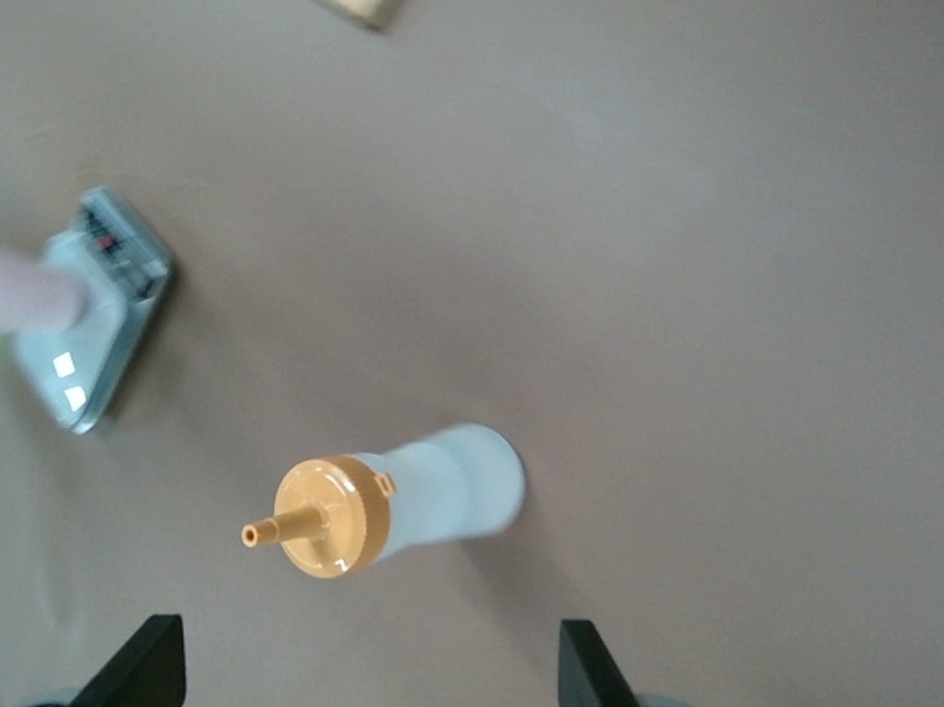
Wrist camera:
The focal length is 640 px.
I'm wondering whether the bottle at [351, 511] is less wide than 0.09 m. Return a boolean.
true
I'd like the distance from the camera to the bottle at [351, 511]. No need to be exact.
roughly 0.27 m
